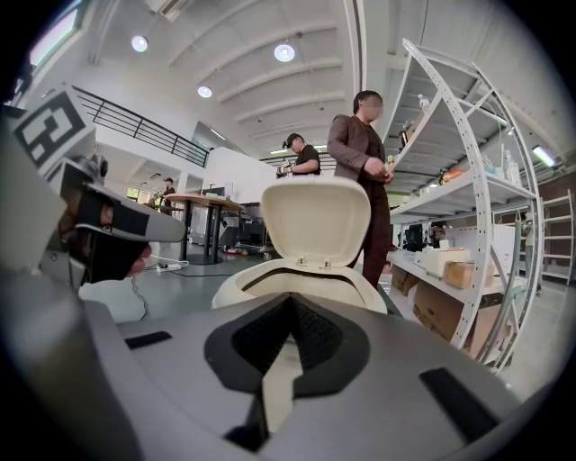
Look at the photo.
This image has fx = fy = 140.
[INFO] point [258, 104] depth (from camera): 4.16 m.
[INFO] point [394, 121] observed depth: 0.83 m.
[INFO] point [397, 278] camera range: 1.25 m.
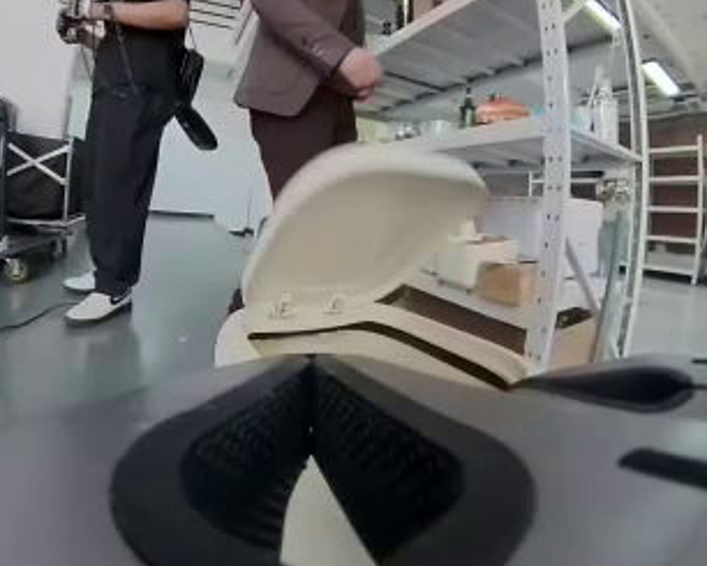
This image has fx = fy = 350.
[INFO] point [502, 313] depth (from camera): 0.82 m.
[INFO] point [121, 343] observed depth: 1.04 m.
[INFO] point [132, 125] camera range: 0.94 m.
